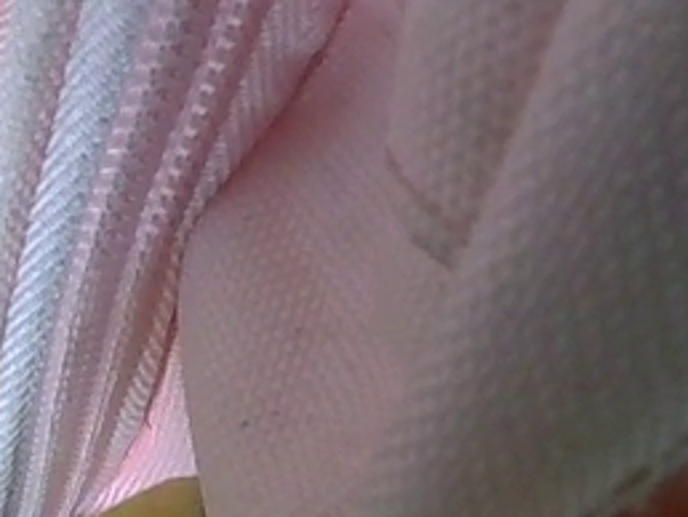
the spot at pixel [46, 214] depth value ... 0.10 m.
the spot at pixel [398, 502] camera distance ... 0.06 m.
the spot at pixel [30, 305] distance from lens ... 0.10 m.
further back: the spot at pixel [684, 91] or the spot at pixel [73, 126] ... The spot at pixel [73, 126].
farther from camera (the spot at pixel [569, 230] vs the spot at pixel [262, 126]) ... The spot at pixel [262, 126].
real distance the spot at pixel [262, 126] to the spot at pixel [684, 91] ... 0.04 m.
